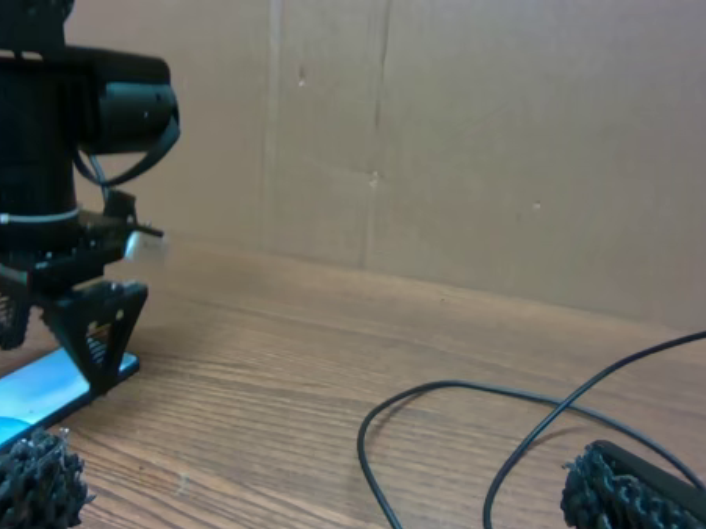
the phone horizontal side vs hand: Left
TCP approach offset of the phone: 22.9 cm
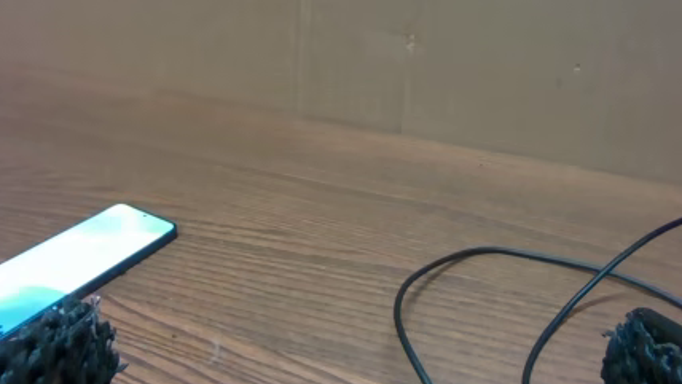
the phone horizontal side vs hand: Left
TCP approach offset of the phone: 24.0 cm
